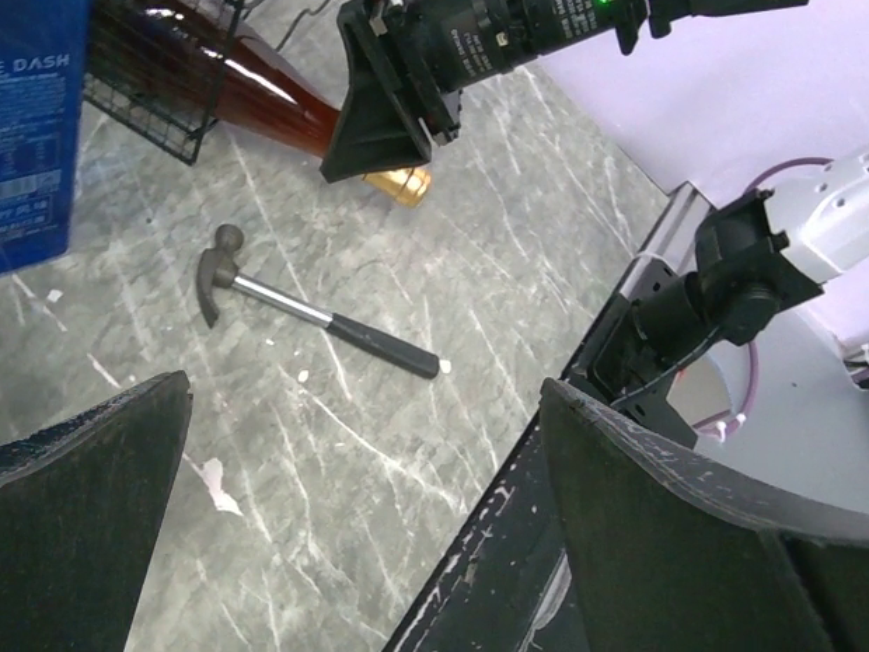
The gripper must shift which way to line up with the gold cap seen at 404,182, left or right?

The gold cap seen at 404,182? right.

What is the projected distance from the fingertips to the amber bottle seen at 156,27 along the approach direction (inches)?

11.1 in ahead.

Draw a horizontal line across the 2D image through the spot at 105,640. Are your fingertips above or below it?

In the 2D image, the fingertips are above the spot at 105,640.

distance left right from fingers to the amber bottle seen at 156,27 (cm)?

Maybe 13.6 cm left.

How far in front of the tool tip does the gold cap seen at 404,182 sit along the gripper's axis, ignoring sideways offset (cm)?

Estimated 26.1 cm.

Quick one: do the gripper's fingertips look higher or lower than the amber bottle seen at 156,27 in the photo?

The gripper's fingertips are lower in the photo.

